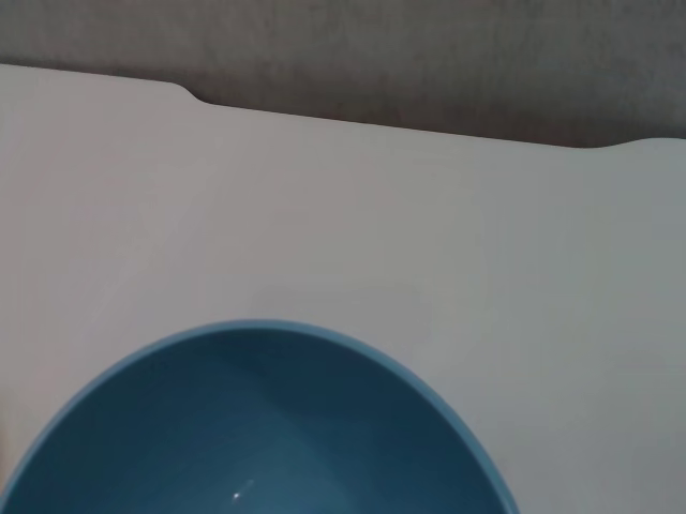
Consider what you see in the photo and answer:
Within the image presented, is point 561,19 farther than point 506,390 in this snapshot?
Yes

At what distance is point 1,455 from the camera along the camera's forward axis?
0.347 meters

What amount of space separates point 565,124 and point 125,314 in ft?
1.182

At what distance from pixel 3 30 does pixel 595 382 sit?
61.9 cm

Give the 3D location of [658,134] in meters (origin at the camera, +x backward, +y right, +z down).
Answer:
(-0.503, 0.237, -0.095)

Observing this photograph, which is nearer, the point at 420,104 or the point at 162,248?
the point at 162,248

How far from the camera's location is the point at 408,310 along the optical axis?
38.5 cm

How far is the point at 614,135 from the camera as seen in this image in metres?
0.516

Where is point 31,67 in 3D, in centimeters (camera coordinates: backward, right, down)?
(-61.7, -30.0, -18.0)

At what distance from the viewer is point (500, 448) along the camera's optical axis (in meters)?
0.325

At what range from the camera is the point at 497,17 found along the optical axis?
0.466 metres

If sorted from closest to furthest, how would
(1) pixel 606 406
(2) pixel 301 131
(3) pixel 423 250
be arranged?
(1) pixel 606 406, (3) pixel 423 250, (2) pixel 301 131

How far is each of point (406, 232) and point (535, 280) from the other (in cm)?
8.7

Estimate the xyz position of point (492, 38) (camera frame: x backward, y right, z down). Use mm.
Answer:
(-479, 104, -162)

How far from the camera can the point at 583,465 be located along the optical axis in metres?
0.318

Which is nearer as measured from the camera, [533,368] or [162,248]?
[533,368]

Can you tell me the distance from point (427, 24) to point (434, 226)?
0.545ft

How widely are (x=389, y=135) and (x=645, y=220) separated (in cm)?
18.9

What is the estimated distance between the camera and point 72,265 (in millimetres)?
433

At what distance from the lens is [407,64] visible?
52.1 centimetres

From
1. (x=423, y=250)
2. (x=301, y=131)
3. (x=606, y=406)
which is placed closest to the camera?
(x=606, y=406)

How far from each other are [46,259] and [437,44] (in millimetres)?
322

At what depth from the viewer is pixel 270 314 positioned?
15.39 inches
